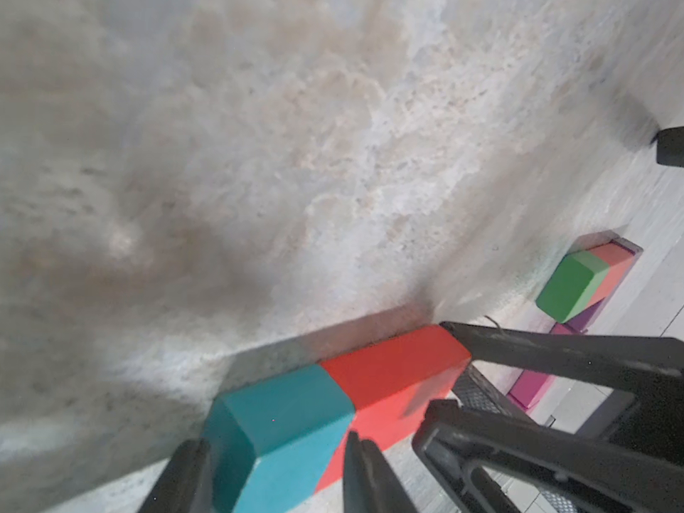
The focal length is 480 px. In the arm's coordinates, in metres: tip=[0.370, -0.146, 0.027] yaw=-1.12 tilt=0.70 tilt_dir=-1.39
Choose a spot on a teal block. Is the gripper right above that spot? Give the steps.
Teal block: pixel (276, 418)
Spot straight below the gripper: (282, 457)
Error right in the picture ≈ 0.003 m
Error up in the picture ≈ 0.004 m
Picture right, in the arm's axes = (cos(yaw), sin(yaw)) = (cos(-1.12), sin(-1.12)) = (0.436, -0.900)
Picture up, in the arm's axes = (-sin(yaw), cos(yaw)) = (0.900, 0.436)
Move = error right × picture right + error up × picture up = 0.003 × (0.436, -0.900) + 0.004 × (0.900, 0.436) = (0.005, -0.001) m
Target = tip + move = (0.370, -0.146) + (0.005, -0.001) = (0.375, -0.147) m
Length of the move = √(0.005² + (-0.001)²) = 0.005 m
Lined up (within 0.02 m)? 0.005 < 0.02, so yes
